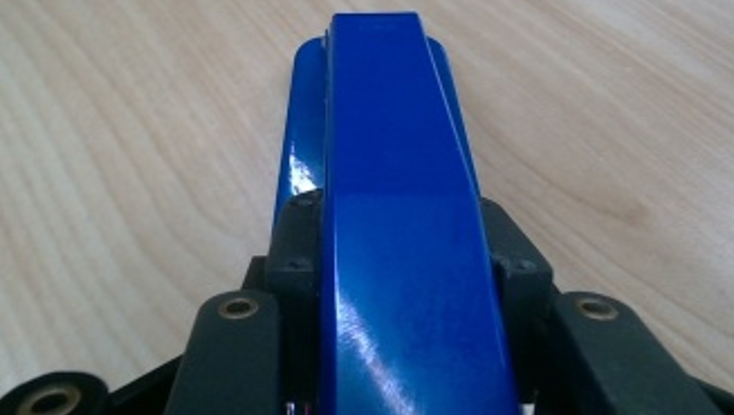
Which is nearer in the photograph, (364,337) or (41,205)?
(364,337)

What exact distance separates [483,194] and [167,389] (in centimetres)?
10.1

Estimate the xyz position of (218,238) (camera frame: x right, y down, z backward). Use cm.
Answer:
(-4.1, 0.9, -13.4)

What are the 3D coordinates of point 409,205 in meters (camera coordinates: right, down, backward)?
(0.007, 0.000, -0.082)

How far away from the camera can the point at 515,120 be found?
0.506 feet

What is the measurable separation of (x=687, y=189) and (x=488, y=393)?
0.368 ft

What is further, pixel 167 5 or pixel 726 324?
pixel 167 5

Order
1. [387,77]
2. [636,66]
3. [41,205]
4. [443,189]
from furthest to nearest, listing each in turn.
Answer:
[636,66], [41,205], [387,77], [443,189]

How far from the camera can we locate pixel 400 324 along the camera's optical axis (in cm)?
7.0

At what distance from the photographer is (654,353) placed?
0.063 m

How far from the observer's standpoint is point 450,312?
71 mm

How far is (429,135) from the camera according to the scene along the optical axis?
3.68 inches

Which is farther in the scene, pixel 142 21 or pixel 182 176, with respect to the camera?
pixel 142 21

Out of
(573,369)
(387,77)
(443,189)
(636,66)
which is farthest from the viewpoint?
(636,66)

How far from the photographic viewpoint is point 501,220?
0.091 metres

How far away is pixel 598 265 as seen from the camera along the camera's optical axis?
0.430 feet

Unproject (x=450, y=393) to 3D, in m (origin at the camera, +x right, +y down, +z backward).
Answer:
(0.011, 0.024, -0.064)

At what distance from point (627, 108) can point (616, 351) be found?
11.7 centimetres

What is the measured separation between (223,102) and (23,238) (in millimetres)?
71

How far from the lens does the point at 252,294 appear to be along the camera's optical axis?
73mm

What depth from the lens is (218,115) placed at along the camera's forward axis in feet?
0.510

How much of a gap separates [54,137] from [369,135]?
0.381ft
